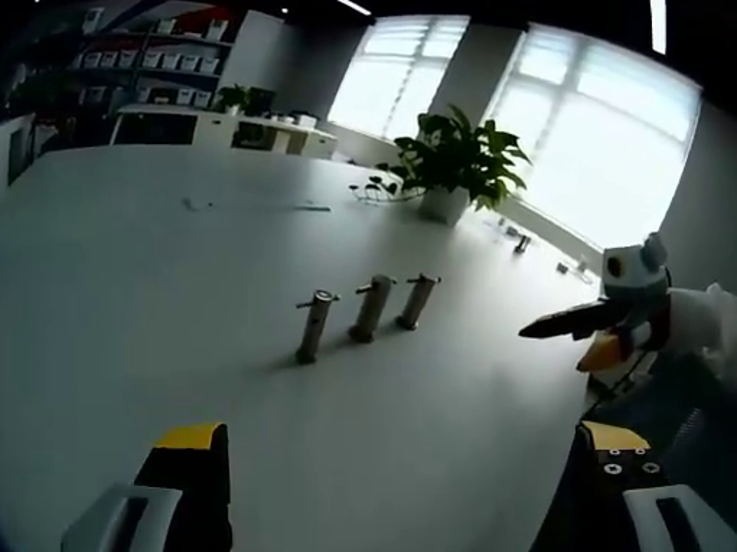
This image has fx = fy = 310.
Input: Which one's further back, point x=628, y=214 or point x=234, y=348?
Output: Point x=628, y=214.
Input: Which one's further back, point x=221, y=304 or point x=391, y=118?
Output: Point x=391, y=118.
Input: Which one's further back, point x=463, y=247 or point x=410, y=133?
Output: Point x=410, y=133.
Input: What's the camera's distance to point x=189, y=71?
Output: 3.49 meters.
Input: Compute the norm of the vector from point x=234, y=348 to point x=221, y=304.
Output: 0.06 meters.
